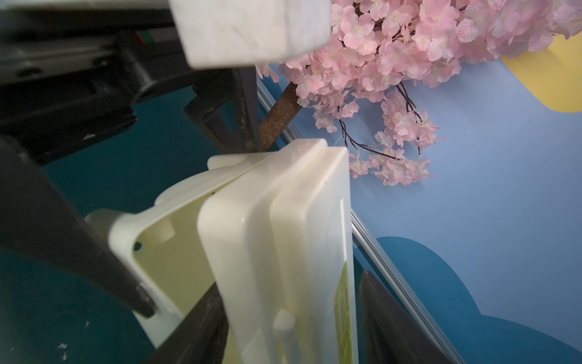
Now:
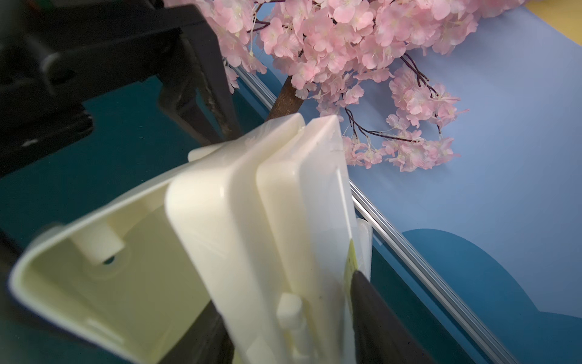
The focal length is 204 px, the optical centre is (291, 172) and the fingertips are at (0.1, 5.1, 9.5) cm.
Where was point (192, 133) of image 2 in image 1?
[213, 140]
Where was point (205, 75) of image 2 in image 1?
[244, 100]
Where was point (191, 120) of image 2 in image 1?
[214, 129]
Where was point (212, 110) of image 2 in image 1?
[241, 127]
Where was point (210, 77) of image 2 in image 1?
[247, 102]
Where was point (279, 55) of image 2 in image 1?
[290, 66]
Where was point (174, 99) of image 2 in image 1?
[205, 110]
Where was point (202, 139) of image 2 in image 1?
[223, 148]
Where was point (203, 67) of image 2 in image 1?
[244, 93]
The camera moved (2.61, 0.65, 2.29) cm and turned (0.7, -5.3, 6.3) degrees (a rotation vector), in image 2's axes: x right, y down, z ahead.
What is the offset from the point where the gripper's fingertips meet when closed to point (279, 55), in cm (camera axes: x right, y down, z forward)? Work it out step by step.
Match in image 1: (290, 66)
Lens distortion: small, but non-square pixels can throw off triangulation
Estimated depth ≈ 26.6 cm
Right of the camera ≈ -1.5 cm
Down from the camera ≈ -14.2 cm
Offset = (right, down, depth) − fingertips = (-1.5, -14.2, 26.6) − (0.1, 5.1, 9.5) = (-1.6, -19.3, 17.1) cm
Between the fingers? no
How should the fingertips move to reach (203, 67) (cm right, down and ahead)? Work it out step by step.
Match in image 1: (244, 93)
Lens distortion: small
Corrected for the turn = (244, 93) rotated by (-0.7, 5.3, -6.3) degrees = (256, 102)
Shift in x = 256 − 203 = 53 px
Pixels from centre = 256 − 291 = -35 px
Depth = (focal length × move right − pixels from centre × move ahead) ÷ shift = (204 × 2.61 − (-35) × 2.29) ÷ 53 = (532.44 − (-80.15)) ÷ 53 = 612.59 ÷ 53 = 11.6 cm
Right of the camera ≈ -4.9 cm
Down from the camera ≈ -5.5 cm
Offset = (right, down, depth) − fingertips = (-4.9, -5.5, 11.6) − (0.1, 5.1, 9.5) = (-5.0, -10.6, 2.1) cm
Between the fingers? no
